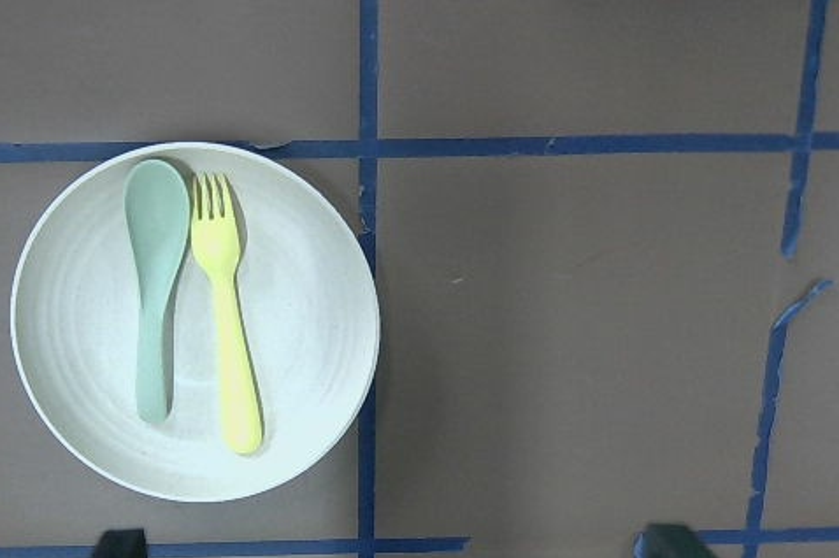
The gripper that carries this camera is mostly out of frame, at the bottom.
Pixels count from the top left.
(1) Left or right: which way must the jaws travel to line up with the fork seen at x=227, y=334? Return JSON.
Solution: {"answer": "left"}
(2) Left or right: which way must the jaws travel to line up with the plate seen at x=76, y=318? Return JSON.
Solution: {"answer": "left"}
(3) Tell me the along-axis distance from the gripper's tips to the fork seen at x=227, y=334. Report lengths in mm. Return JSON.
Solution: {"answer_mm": 298}
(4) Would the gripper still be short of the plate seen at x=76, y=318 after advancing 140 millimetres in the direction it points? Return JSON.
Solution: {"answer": true}
